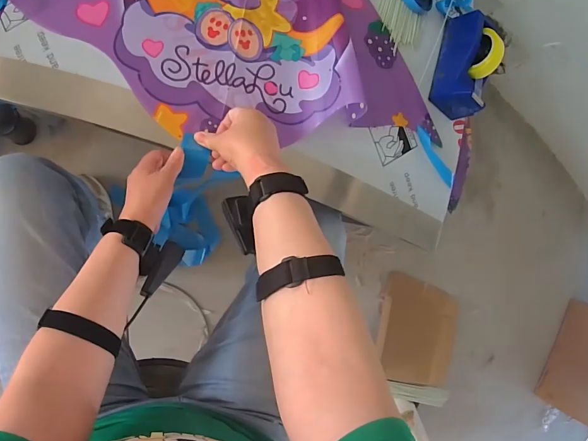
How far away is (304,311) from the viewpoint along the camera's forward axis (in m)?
0.327

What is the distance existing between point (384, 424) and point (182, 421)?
9.94 inches

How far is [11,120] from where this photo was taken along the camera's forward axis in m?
0.584

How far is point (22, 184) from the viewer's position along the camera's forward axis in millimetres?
382

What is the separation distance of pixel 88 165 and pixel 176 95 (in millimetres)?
469

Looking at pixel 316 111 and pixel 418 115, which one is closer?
pixel 316 111

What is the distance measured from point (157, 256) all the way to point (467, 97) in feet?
1.826

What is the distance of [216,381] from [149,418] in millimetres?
121

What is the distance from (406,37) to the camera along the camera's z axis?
24.60 inches

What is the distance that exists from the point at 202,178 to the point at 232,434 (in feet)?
1.109

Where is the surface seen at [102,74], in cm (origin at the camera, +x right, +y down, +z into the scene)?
(-23.5, -19.5, 43.2)

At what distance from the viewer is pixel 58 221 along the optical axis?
0.420m

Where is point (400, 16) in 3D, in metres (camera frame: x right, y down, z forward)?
(0.213, -0.360, 0.616)

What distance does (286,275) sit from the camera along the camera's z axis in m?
0.348

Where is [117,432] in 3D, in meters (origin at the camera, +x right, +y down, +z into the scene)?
(-0.182, 0.235, 0.348)

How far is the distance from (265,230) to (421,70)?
457 millimetres

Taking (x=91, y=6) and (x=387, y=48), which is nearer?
(x=91, y=6)

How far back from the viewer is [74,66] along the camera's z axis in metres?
0.416

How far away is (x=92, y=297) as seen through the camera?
341 mm

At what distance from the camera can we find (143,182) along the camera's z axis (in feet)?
1.435
